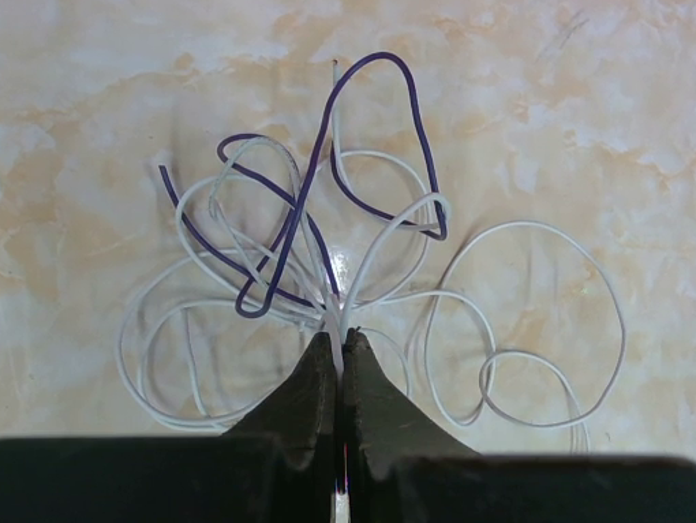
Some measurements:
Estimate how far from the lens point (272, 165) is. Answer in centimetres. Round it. Approx. 19 cm
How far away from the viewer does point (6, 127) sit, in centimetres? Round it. Approx. 15 cm
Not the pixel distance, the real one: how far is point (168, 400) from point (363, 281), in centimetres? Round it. Approx. 8 cm
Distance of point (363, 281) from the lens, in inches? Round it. Approx. 8 in
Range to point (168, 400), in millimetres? Approx. 172 mm
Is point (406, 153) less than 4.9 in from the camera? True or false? False
